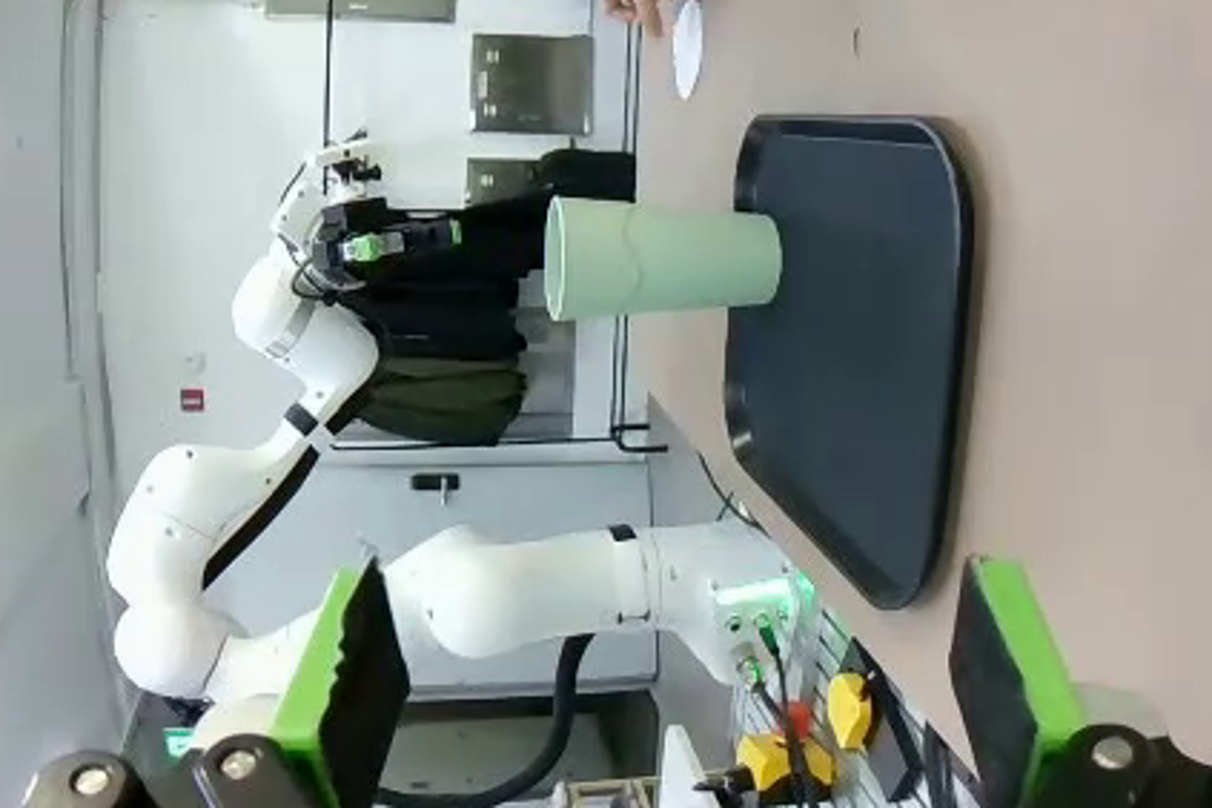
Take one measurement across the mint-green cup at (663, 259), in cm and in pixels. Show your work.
Physical size ≈ 6.9 cm
Opposite edges: (663, 210), (663, 310)
Apparent size = 310 - 210 = 100 px
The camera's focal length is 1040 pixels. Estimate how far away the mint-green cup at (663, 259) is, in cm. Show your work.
Distance from the camera = focal length · physical size / apparent size = 1040 · 6.9 / 100 = 71.8 cm
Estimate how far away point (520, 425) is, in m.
4.561
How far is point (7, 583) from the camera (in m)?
3.004
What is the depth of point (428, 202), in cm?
430.4
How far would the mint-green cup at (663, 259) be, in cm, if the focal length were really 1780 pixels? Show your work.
Distance from the camera = focal length · physical size / apparent size = 1780 · 6.9 / 100 = 122.8 cm
